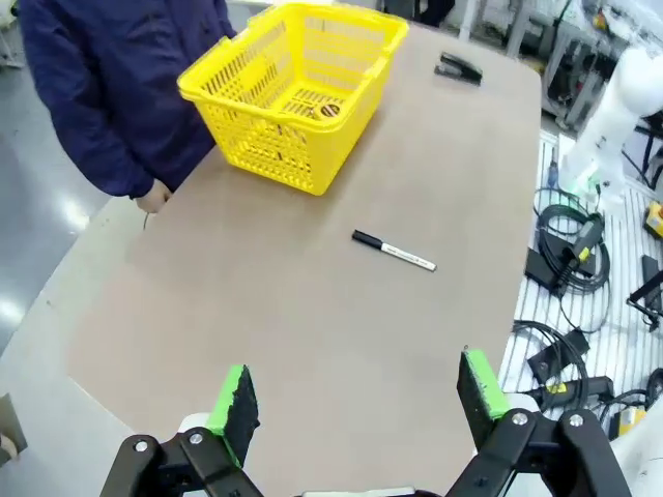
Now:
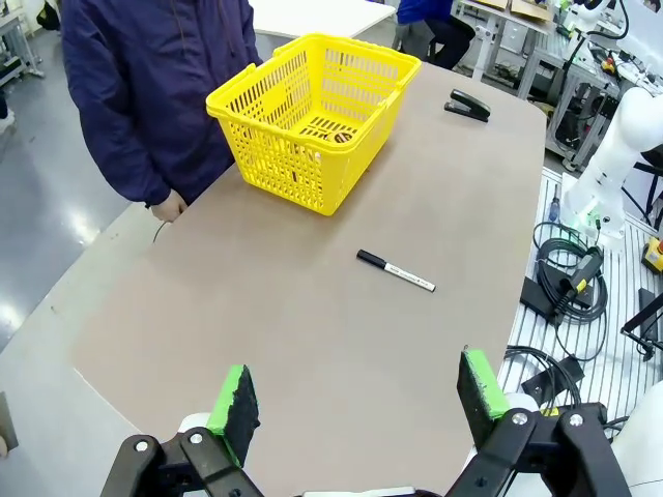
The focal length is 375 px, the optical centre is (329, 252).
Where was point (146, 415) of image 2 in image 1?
[145, 421]
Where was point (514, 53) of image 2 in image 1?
[501, 10]
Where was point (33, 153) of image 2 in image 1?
[17, 147]
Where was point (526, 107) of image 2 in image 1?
[518, 67]
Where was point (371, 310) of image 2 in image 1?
[369, 294]
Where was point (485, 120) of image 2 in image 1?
[477, 83]
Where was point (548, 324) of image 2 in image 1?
[552, 295]
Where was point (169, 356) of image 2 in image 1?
[163, 358]
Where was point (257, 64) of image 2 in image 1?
[231, 37]
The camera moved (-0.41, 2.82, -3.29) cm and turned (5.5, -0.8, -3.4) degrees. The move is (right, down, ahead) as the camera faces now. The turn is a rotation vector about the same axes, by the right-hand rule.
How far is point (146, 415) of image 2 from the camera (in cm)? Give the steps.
In image 1: (145, 421)
Lens distortion: too large to triangulate
Depth ~ 44.3 cm
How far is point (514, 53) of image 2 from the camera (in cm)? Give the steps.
In image 1: (501, 10)
Lens distortion: too large to triangulate
Depth ~ 281.6 cm
